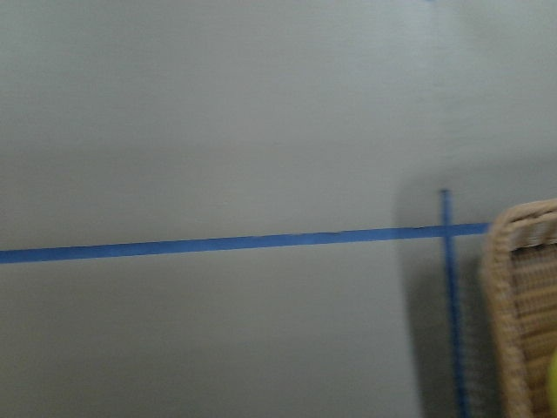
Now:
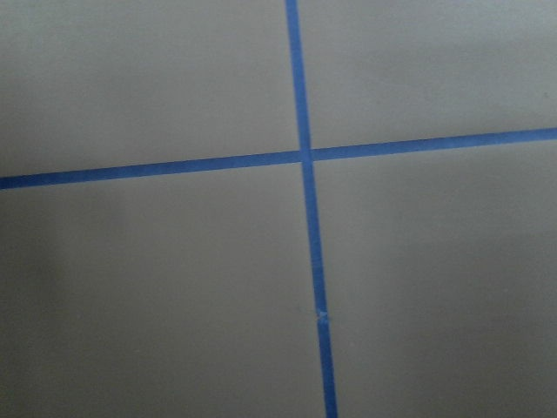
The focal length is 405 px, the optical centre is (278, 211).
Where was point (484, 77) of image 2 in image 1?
[150, 184]
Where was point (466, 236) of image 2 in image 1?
[124, 350]
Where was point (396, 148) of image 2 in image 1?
[49, 255]
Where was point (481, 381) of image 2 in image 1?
out of view
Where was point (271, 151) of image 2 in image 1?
out of view
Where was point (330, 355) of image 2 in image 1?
out of view
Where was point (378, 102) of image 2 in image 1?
[31, 205]
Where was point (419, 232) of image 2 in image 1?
[71, 346]
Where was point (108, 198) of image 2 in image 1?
out of view
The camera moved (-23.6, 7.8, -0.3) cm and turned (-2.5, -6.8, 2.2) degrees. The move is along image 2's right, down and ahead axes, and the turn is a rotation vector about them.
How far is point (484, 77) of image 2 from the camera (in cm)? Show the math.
In image 1: (150, 184)
Lens distortion: small
Without the rotation = (150, 184) rotated by (2.5, 6.8, -2.2) degrees = (200, 171)
Parallax in x = 200 - 484 = -284 px
Pixels from centre = 200 - 278 = -78 px
Depth = (focal length × move right - pixels from centre × move ahead) / parallax = (405 × (-23.6) - (-78) × (-0.3)) / (-284) = (-9558 - 23.4) / (-284) = -9581.4 / (-284) = 33.7 cm
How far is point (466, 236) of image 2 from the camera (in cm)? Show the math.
In image 1: (124, 350)
Lens distortion: small
Without the rotation = (124, 350) rotated by (2.5, 6.8, -2.2) degrees = (183, 331)
Parallax in x = 183 - 466 = -283 px
Pixels from centre = 183 - 278 = -95 px
Depth = (focal length × move right - pixels from centre × move ahead) / parallax = (405 × (-23.6) - (-95) × (-0.3)) / (-283) = (-9558 - 28.5) / (-283) = -9586.5 / (-283) = 33.9 cm
